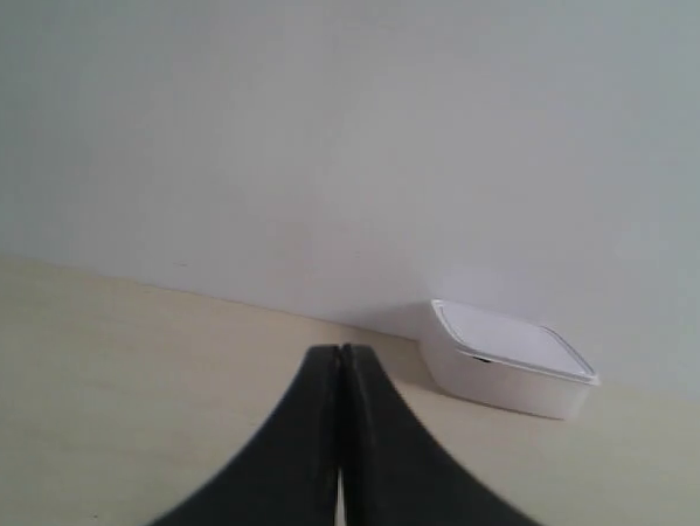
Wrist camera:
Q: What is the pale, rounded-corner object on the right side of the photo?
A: It looks like a container with a lid.
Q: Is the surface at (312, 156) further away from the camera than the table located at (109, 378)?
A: yes
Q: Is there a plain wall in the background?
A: Yes, there is.
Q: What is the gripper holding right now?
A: Nothing.
